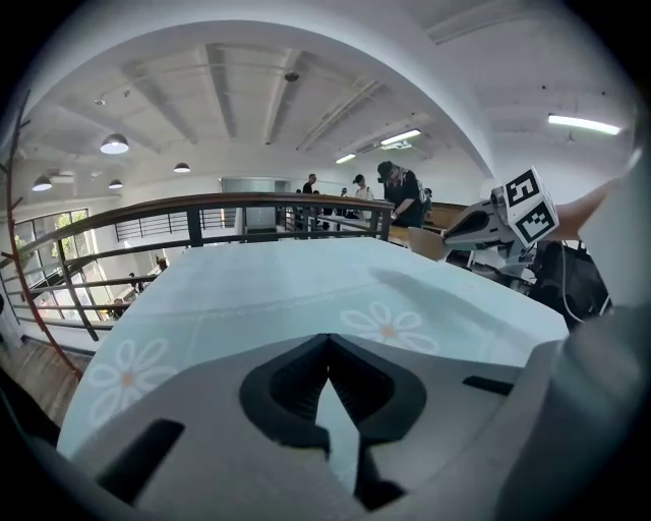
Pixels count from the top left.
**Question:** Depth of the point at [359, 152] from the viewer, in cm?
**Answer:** 429.8

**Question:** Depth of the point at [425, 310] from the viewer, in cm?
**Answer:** 27.1

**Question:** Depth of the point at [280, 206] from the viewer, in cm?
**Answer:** 78.4

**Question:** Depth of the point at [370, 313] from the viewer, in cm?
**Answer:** 26.4

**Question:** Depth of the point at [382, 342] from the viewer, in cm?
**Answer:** 20.2

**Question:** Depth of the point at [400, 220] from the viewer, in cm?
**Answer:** 191.8

